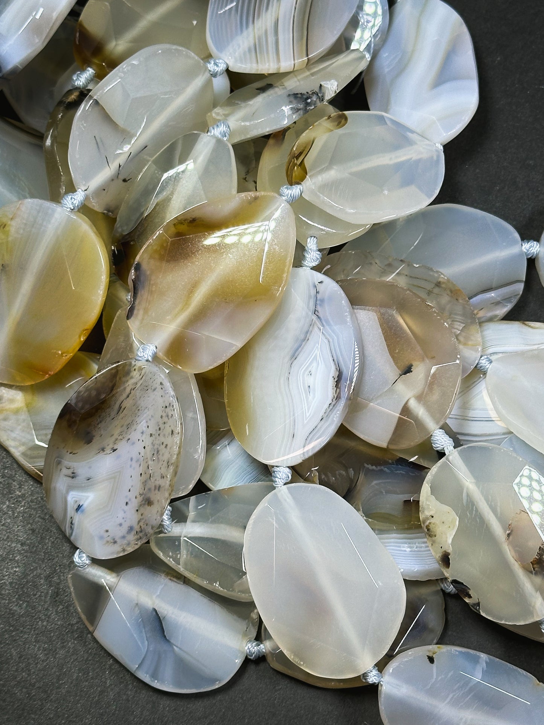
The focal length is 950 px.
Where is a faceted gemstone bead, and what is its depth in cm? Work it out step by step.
Pixel: (115, 458)
Edge pixels: (90, 555), (138, 361)
Apparent span = sqrt((138 - 90)**2 + (555 - 361)**2) = 200 px
Real span ~ 3.8 cm
Distance = focal length * real span / apparent span = 950 * 3.8 / 200 = 18.1 cm
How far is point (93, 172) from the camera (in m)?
0.188
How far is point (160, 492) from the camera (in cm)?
17.9
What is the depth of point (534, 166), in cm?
20.8
